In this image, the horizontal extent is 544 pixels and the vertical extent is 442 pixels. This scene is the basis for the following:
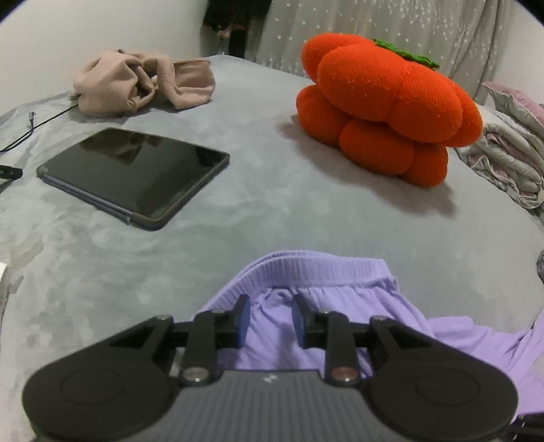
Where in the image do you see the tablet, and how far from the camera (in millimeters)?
(136, 173), 269 millimeters

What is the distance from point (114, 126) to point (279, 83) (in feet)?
2.501

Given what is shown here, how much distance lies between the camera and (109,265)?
7.22 inches

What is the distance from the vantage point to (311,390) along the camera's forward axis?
0.052 meters

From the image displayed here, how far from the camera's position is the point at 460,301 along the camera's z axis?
0.782 ft

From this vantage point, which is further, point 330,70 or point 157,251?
point 330,70

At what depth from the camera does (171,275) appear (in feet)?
0.633

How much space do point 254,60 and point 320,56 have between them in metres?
2.275

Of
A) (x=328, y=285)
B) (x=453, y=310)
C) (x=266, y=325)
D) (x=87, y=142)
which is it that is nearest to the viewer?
(x=266, y=325)

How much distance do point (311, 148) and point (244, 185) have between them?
19.6cm

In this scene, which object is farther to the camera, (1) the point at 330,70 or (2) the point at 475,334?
(1) the point at 330,70

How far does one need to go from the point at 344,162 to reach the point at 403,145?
0.114m

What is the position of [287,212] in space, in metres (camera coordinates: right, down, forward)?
(0.019, -0.031, 0.282)

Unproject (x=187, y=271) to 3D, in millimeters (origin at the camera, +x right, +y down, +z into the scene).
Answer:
(-67, 26, 199)

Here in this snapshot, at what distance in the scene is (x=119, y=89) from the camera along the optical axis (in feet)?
1.150

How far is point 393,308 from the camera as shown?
7.54 inches

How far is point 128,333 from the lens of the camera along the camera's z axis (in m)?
0.079

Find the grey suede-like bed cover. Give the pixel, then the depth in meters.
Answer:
[272, 211], 0.278 meters

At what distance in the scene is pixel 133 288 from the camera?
175 millimetres
